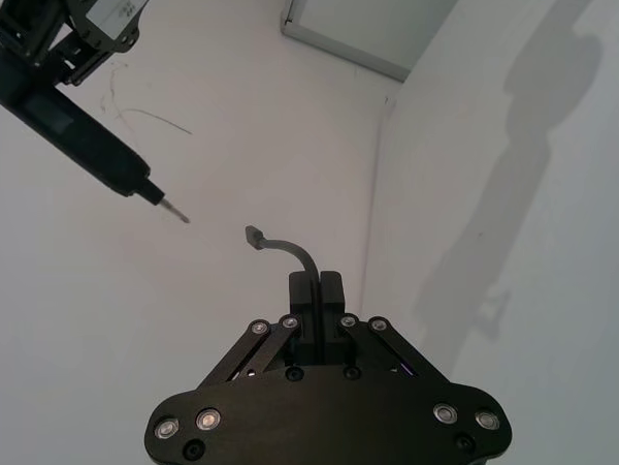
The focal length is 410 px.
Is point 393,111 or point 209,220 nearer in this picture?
point 209,220

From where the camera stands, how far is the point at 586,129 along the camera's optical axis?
1.210ft

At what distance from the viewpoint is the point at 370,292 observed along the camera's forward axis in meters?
0.661

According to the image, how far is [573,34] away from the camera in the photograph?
440 millimetres

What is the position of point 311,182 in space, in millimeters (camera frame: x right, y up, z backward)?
(3, 97, -791)

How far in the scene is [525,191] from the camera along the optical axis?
41.3 cm

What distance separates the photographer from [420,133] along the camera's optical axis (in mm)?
752

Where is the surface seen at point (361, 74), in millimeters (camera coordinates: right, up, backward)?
(132, 398, -1037)

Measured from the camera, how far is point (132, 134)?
0.669 meters

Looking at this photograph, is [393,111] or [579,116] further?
[393,111]

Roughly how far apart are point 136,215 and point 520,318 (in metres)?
0.523

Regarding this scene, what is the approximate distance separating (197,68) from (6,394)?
0.631m

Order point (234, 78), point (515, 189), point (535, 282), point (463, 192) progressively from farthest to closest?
point (234, 78) > point (463, 192) > point (515, 189) > point (535, 282)

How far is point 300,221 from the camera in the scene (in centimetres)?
73.3

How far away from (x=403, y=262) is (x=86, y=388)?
0.451 meters

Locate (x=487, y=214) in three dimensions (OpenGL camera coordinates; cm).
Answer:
(20.0, 2.0, -45.9)

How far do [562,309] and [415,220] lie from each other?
0.321 meters

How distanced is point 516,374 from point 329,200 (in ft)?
1.658

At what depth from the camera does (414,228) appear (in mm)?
619

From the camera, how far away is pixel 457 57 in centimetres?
72.5

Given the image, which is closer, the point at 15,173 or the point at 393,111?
the point at 15,173

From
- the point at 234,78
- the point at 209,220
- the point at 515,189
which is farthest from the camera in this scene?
the point at 234,78

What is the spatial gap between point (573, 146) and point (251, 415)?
396mm
